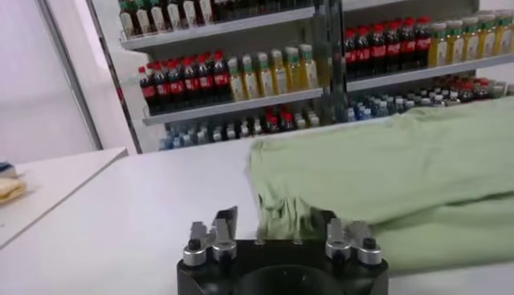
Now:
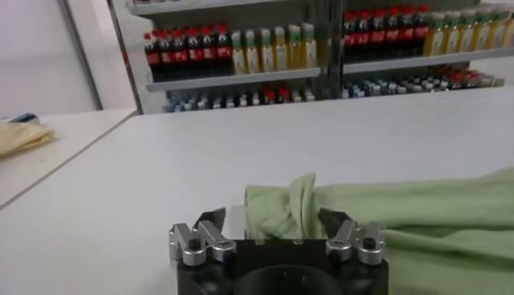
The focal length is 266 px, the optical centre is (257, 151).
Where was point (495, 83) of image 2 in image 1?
[508, 90]
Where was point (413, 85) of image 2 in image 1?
[421, 98]
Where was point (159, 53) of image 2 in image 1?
[154, 85]
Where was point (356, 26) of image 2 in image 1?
[355, 43]
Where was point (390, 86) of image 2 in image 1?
[397, 100]
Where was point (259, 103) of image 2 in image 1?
[261, 129]
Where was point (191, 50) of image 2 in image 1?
[187, 80]
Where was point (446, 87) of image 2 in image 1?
[457, 98]
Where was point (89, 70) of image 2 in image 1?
[87, 107]
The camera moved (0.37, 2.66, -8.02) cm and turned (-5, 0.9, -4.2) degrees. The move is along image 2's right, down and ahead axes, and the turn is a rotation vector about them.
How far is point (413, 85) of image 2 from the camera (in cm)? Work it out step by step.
Same point in image 1: (421, 98)
Lens distortion: small
With the camera's turn undone = (421, 98) rotated by (5, -0.9, 4.2) degrees = (423, 86)
Disparity in x = 423 - 413 = 10 px
Pixels from centre = 423 - 257 = 166 px
Depth = (focal length * move right - pixels from centre * move ahead) / disparity = (266 * 0.37 - 166 * (-8.02)) / 10 = (98.42 - (-1331.32)) / 10 = 1429.74 / 10 = 143.0 cm
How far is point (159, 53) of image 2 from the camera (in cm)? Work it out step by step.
Same point in image 1: (154, 85)
Lens distortion: small
With the camera's turn undone = (154, 85) rotated by (5, -0.9, 4.2) degrees = (152, 51)
Disparity in x = 152 - 159 = -7 px, too small to triangulate
Depth ~ 130.9 cm
